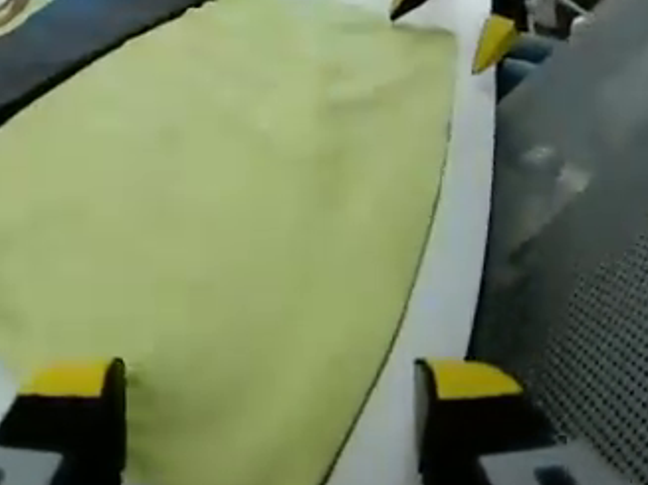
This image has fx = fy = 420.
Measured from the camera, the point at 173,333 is 5.4 inches away.
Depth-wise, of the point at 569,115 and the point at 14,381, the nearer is the point at 14,381.
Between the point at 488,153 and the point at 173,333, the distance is 7.7 inches.
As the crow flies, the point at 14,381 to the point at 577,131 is 11.1 inches.
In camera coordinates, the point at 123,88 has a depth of 8.5 inches.
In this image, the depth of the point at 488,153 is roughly 9.2 inches.
